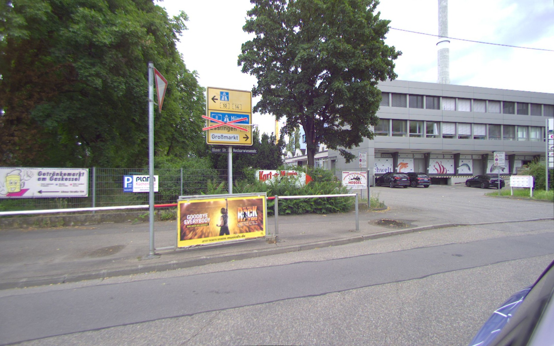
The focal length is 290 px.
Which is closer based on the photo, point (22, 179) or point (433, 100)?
point (22, 179)

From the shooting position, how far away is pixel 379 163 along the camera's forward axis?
3725 cm

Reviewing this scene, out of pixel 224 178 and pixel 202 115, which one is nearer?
pixel 202 115

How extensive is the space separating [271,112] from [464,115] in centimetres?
3405

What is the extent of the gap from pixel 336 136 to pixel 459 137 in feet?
104

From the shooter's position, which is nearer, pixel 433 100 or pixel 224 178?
pixel 224 178

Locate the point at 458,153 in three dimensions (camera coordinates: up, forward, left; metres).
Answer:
(2.18, 39.72, -25.67)

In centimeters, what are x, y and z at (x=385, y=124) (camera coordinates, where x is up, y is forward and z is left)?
(571, 3722, -1465)

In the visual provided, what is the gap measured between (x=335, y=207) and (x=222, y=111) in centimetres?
538

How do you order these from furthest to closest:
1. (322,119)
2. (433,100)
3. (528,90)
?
(528,90) > (433,100) > (322,119)

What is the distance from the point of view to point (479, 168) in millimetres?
40956

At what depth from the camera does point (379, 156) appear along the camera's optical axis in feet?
122

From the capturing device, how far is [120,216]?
8.58 metres

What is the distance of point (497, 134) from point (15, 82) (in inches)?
1898

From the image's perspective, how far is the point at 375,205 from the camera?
1296 cm

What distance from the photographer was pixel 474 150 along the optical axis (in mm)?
39245

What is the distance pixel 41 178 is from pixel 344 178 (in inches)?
396

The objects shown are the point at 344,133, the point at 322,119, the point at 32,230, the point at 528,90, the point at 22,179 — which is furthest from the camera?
the point at 528,90

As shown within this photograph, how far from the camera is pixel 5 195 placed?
782cm

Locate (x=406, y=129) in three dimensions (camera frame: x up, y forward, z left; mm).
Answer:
(4851, 35490, -16468)

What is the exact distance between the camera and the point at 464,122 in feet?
122

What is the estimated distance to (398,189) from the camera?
27.7m

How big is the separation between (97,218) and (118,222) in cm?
57
